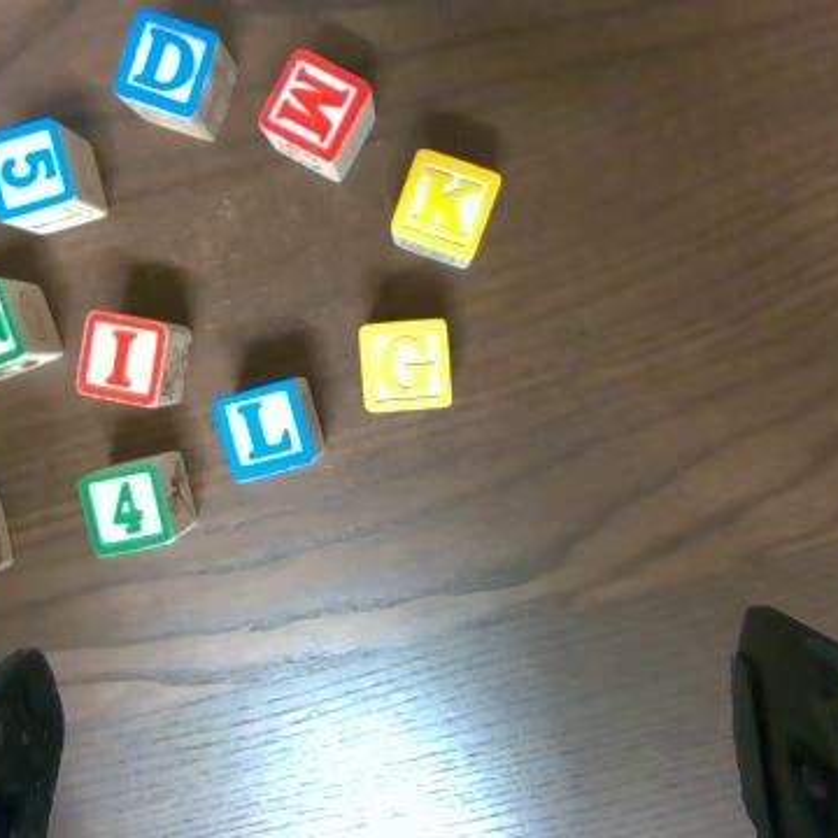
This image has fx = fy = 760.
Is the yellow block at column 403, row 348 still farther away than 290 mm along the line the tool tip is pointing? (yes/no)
no
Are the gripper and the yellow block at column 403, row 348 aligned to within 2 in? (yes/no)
yes
